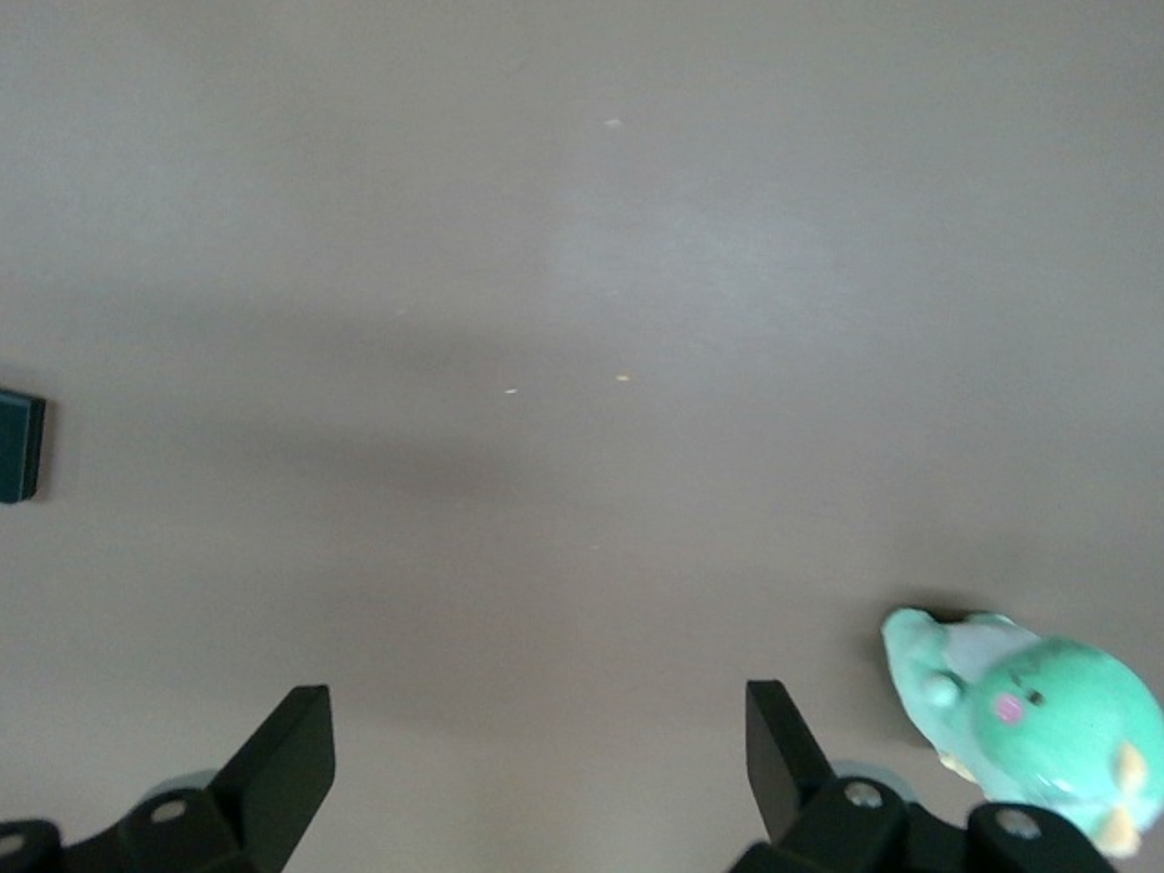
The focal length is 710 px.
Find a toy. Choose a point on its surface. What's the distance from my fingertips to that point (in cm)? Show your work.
Where the fingertips would meet: pixel (540, 695), depth ≈ 16.4 cm
Toy: pixel (1041, 719), depth ≈ 40.7 cm
Forward = object depth - fingertip depth = 40.7 - 16.4 = 24.3 cm
Right of the fingertips ≈ 27.7 cm
Down from the fingertips ≈ 10.4 cm
Total distance = √(forward² + right² + down²) = √(24.3² + 27.7² + 10.4²) = 38.3 cm
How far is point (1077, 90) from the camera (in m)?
0.48
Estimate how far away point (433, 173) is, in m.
0.49
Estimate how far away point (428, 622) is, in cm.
56.0
